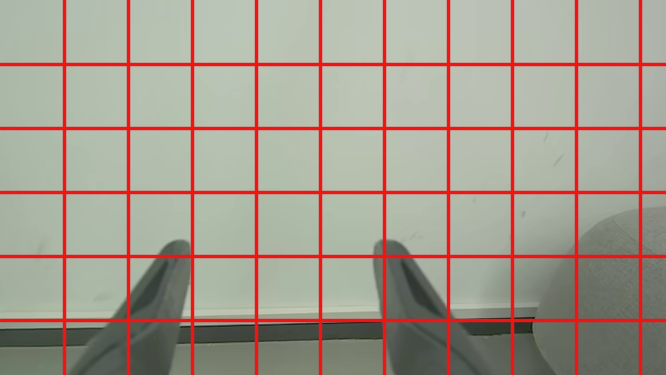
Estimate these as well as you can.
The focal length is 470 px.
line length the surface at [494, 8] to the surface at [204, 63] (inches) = 14.9
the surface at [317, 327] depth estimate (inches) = 30.9
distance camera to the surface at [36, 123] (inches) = 22.3
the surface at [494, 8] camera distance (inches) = 25.1
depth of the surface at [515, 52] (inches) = 26.2
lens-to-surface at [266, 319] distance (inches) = 29.4
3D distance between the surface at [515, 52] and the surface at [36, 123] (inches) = 25.4
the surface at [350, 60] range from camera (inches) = 24.6
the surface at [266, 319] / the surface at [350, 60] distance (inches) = 16.8
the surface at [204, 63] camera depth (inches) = 23.1
